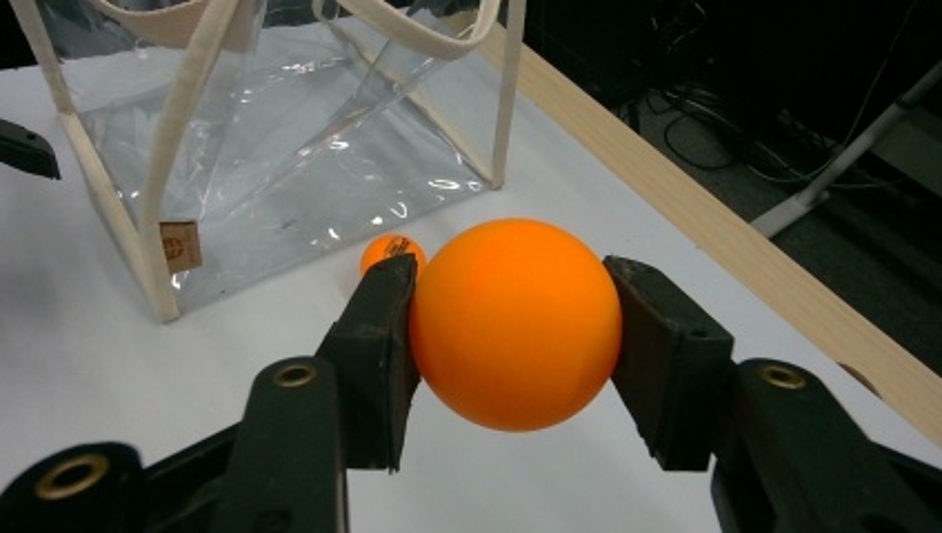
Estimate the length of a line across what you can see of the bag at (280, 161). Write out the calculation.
Physical size ≈ 29.1 cm
Edge pixels: (81, 161), (505, 161)
Size in the image = 505 - 81 = 424 px
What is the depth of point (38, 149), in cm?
21.8
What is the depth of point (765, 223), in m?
1.369
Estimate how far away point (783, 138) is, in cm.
167.5
